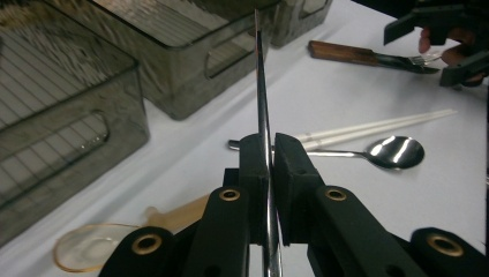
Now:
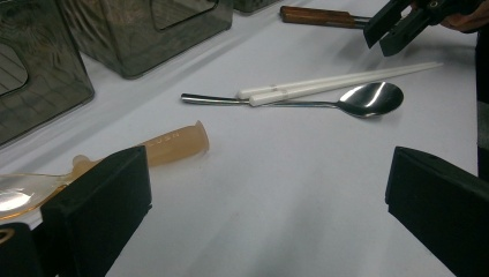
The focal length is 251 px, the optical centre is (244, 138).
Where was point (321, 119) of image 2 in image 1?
[350, 170]
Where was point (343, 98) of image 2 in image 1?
[372, 153]
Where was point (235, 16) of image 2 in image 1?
[269, 50]
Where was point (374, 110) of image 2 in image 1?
[399, 165]
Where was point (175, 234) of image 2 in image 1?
out of view
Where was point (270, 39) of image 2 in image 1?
[301, 78]
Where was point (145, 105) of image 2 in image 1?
[196, 150]
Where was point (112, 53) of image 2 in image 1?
[167, 99]
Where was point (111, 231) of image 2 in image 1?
on the gripper
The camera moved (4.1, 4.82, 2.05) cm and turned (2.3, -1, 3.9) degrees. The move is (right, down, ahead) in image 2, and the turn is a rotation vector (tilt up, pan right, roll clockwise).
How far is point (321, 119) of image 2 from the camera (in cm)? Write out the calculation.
Match in image 1: (350, 170)
Lens distortion: small
Without the rotation = (350, 170) rotated by (-2.3, 1, -3.9) degrees = (358, 173)
Shift in y = 173 - 119 = 54 px
Pixels from centre = 173 - 138 = 35 px
Depth = (focal length * move down - pixels from centre * move ahead) / shift = (251 * 4.82 - 35 * 2.05) / 54 = (1209.82 - 71.75) / 54 = 1138.07 / 54 = 21.1 cm
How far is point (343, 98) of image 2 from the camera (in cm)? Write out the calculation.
Match in image 1: (372, 153)
Lens distortion: small
Without the rotation = (372, 153) rotated by (-2.3, 1, -3.9) degrees = (379, 154)
Shift in y = 154 - 98 = 56 px
Pixels from centre = 154 - 138 = 16 px
Depth = (focal length * move down - pixels from centre * move ahead) / shift = (251 * 4.82 - 16 * 2.05) / 56 = (1209.82 - 32.8) / 56 = 1177.02 / 56 = 21.0 cm
